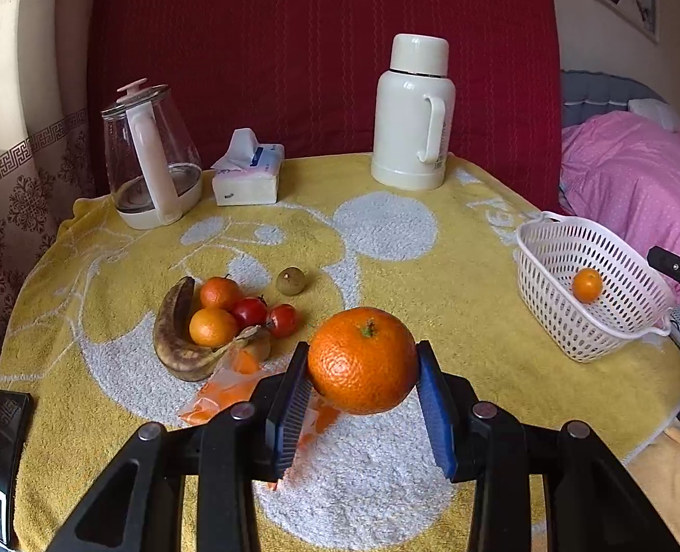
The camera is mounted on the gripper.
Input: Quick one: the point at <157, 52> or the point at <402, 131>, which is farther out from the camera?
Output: point at <157, 52>
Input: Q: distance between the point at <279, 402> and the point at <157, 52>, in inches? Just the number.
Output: 42.3
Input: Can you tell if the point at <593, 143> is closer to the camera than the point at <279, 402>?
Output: no
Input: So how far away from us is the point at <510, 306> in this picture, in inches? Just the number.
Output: 11.2
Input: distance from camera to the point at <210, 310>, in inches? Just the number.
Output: 9.7
